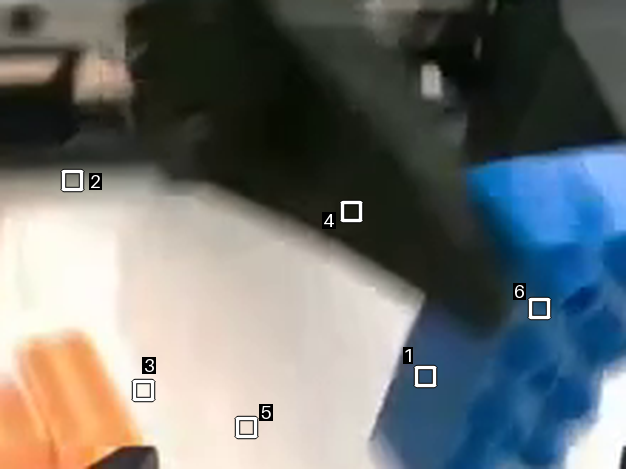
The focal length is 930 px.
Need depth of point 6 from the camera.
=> 13.5 cm
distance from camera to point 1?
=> 15.8 cm
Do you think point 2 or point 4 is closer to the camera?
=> Point 4
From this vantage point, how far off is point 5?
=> 38.3 cm
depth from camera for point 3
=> 39.8 cm
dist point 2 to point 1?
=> 42.6 cm
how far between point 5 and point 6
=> 26.6 cm
